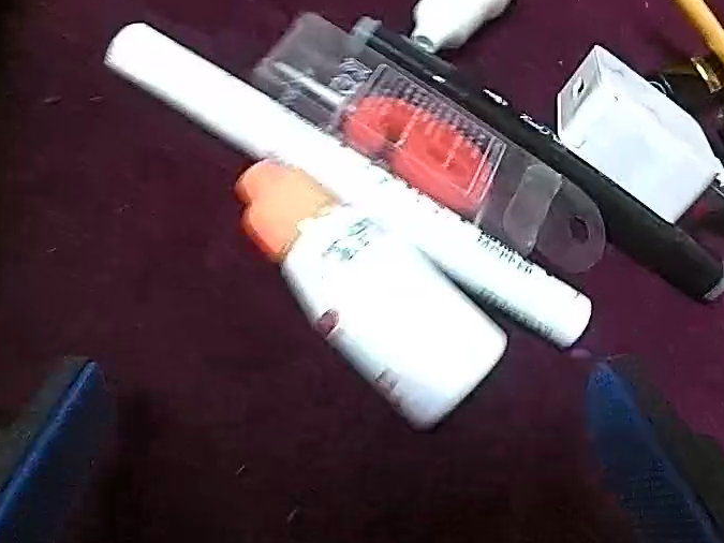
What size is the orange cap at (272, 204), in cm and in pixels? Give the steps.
Physical span ≈ 1.9 cm
Edges: (246, 232), (303, 173)
Span in the image = sqrt((303 - 246)^2 + (232 - 173)^2) = 82 px
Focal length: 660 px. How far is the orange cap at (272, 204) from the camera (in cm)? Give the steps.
Distance = focal length * physical span / span in the image = 660 * 1.9 / 82 = 15.3 cm
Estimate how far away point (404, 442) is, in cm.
14.7
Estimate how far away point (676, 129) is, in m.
0.19
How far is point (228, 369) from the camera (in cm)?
14.2
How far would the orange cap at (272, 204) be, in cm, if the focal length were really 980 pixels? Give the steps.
Distance = focal length * physical span / span in the image = 980 * 1.9 / 82 = 22.7 cm
